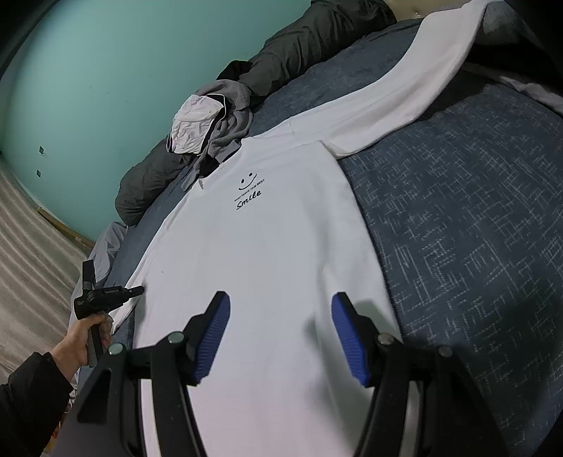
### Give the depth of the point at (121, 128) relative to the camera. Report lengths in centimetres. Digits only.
94

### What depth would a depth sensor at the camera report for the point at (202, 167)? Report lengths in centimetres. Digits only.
61

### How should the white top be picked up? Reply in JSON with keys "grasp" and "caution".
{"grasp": "pinch a fold of the fabric at an edge, such as a hem or cuff", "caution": "lift slowly so it doesn't bunch up or snag"}

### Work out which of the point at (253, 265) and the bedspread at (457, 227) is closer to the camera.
bedspread at (457, 227)

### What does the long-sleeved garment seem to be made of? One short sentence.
It seems to be made of soft, thin fabric, perhaps cotton.

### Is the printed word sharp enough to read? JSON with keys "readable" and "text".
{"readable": true, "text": "Smile"}

